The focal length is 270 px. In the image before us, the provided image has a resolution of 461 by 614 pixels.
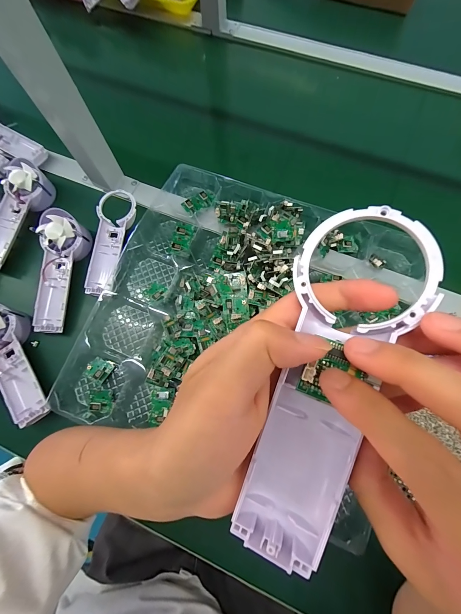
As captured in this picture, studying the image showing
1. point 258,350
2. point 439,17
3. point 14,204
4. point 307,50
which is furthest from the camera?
point 439,17

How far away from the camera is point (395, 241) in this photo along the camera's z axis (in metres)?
0.399

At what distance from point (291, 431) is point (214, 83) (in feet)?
2.779

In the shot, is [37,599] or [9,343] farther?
[9,343]

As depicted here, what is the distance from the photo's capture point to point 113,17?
622 millimetres

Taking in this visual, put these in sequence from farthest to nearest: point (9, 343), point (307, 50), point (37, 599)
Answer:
1. point (307, 50)
2. point (9, 343)
3. point (37, 599)

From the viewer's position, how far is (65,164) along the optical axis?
0.472 m

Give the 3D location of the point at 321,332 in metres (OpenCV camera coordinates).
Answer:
(0.047, 0.013, 0.139)

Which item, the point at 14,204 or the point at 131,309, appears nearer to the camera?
the point at 131,309

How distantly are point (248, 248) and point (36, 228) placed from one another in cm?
30.5

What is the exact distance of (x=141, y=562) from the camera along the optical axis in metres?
0.377

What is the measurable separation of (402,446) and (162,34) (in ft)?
2.967

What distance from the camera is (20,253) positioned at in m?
0.435

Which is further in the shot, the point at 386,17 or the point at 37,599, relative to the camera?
the point at 386,17

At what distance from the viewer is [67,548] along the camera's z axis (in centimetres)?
22.6

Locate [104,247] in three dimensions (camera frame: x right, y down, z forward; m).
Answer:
(-0.197, -0.092, 0.421)

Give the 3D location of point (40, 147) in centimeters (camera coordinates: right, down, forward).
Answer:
(-32.6, -27.3, 46.3)

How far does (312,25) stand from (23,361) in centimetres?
88.6

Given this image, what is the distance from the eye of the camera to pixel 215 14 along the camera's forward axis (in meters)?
0.542

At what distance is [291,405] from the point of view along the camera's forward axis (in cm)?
13.8

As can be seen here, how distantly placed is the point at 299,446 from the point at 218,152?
919 mm

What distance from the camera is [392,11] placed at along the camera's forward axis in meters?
0.576

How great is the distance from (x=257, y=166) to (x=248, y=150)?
2.70 inches
